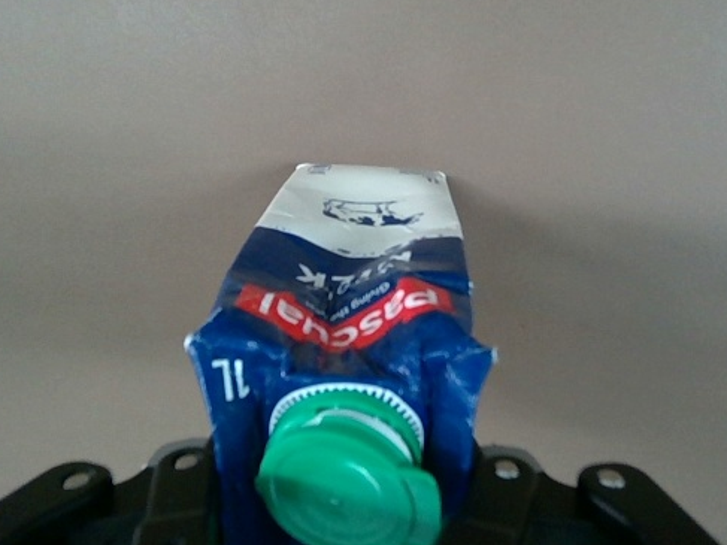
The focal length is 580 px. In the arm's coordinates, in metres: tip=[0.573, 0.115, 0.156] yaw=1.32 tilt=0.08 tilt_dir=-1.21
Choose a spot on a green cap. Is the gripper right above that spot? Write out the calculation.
Green cap: at (350, 484)
Going straight down, the gripper lands at: (384, 269)
Gap right in the image ~ 0.007 m (measured in the arm's xy plane; from this camera angle, the point appears left of the landing spot)
Gap up in the image ~ 0.019 m (measured in the arm's xy plane; from this camera angle, the point appears below the landing spot)
Image right, in the arm's axes = (cos(yaw), sin(yaw)) = (cos(1.32), sin(1.32)) = (0.248, 0.969)
Image up, in the arm's axes = (-sin(yaw), cos(yaw)) = (-0.969, 0.248)
Move = gap right * image right + gap up * image up = 0.007 * (0.248, 0.969) + 0.019 * (-0.969, 0.248) = (-0.017, 0.011) m
New position = tip + move = (0.573, 0.115) + (-0.017, 0.011) = (0.556, 0.126) m
Distance to move = sqrt((-0.017)**2 + 0.011**2) = 0.02025 m
Lined up (within 0.02 m)? 0.02025 >= 0.02, so no
